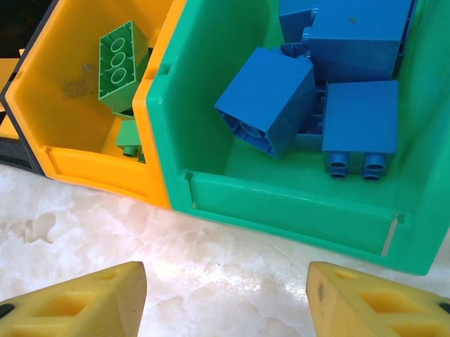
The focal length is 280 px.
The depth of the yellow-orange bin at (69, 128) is 21 centimeters.
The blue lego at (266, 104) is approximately 4 centimeters in width.
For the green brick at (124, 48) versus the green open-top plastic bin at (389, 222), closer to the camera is the green open-top plastic bin.
